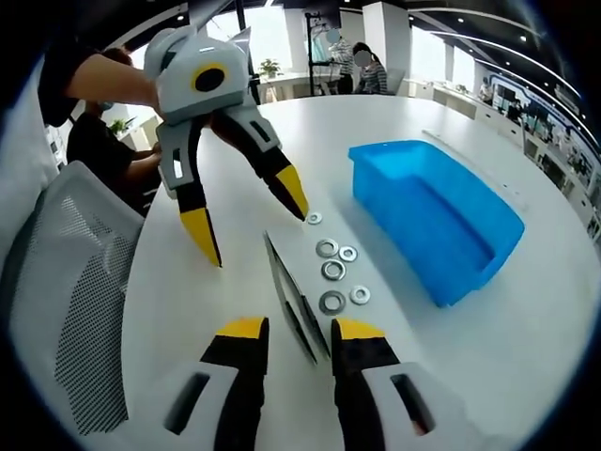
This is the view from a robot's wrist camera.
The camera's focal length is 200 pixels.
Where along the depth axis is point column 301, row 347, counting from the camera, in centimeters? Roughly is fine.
11 centimeters or so.
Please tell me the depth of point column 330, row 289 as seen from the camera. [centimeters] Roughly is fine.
Roughly 14 centimeters from the viewpoint.
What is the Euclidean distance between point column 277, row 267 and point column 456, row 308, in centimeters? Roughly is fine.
Just about 15 centimeters.
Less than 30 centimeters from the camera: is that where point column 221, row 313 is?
Yes.
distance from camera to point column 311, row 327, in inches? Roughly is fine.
I'd estimate 5 inches.
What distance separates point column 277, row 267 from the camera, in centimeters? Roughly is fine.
That's 16 centimeters.
